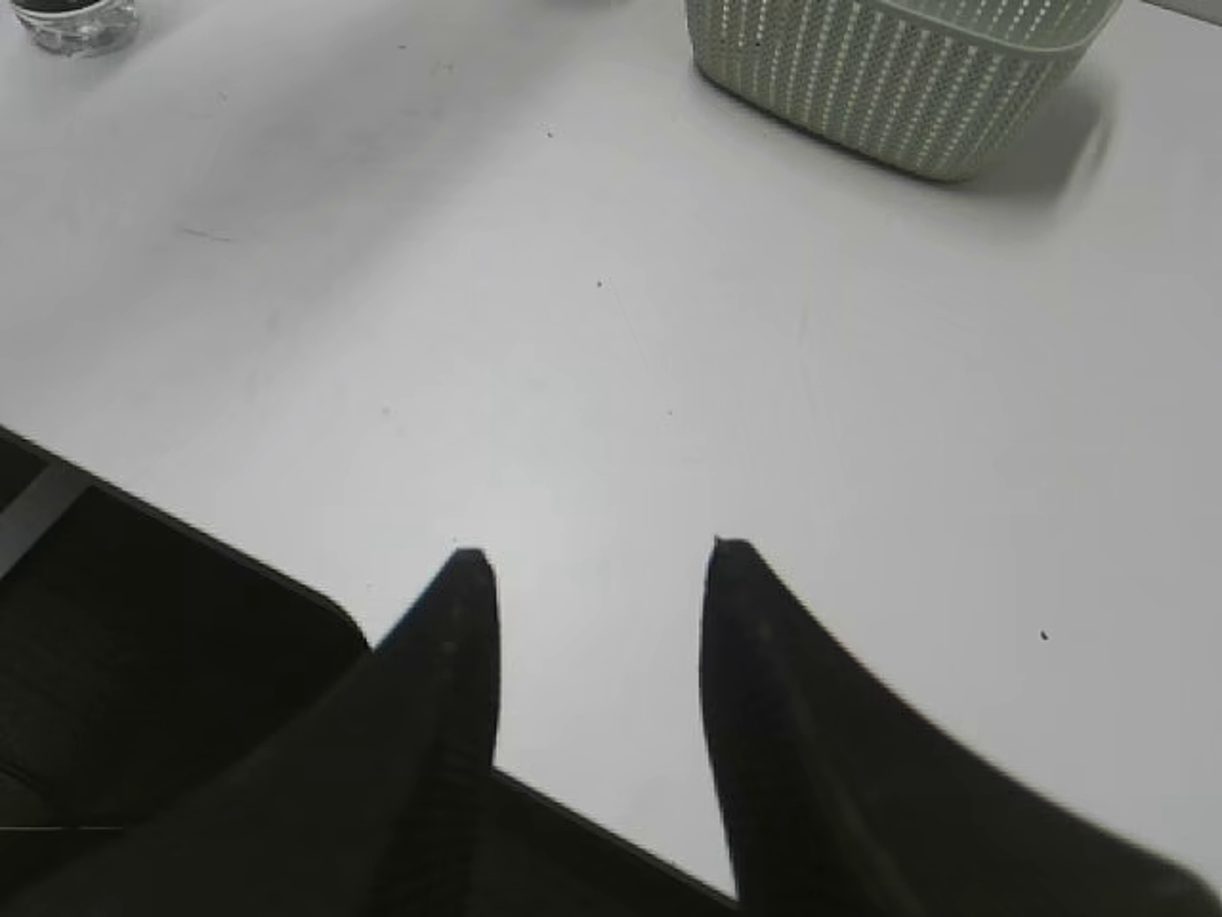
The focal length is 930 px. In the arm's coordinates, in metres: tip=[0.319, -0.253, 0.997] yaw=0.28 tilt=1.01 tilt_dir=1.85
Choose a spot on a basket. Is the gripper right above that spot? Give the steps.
Basket: pixel (923, 85)
Spot straight below the gripper: (597, 873)
Offset right in the image ≈ 0.153 m
Offset up in the image ≈ 0.320 m
Image right, in the arm's axes = (cos(yaw), sin(yaw)) = (cos(0.28), sin(0.28)) = (0.961, 0.276)
Image up, in the arm's axes = (-sin(yaw), cos(yaw)) = (-0.276, 0.961)
Move = offset right × image right + offset up × image up = 0.153 × (0.961, 0.276) + 0.320 × (-0.276, 0.961) = (0.059, 0.350) m
Target = tip + move = (0.319, -0.253) + (0.059, 0.350) = (0.378, 0.097) m
Distance to move = √(0.059² + 0.350²) = 0.355 m
Lined up (within 0.02 m)? 0.355 ≥ 0.02, so no
